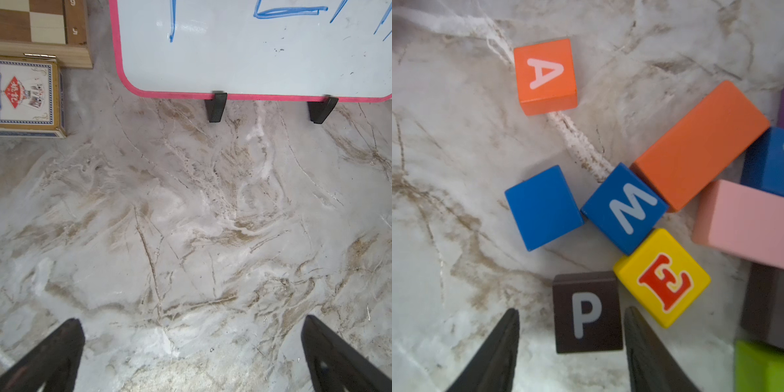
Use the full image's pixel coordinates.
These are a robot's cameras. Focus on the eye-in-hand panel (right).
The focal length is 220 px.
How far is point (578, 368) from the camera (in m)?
0.109
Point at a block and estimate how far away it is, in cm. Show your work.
Pixel: (545, 75)
Edges: (516, 81), (574, 73)
Size in the image = √((574 - 516)² + (81 - 73)²) = 59 px
Real size ≈ 2.9 cm
Distance = focal length · real size / size in the image = 220 · 2.9 / 59 = 10.8 cm
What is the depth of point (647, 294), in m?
0.094
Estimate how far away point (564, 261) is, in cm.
11.4
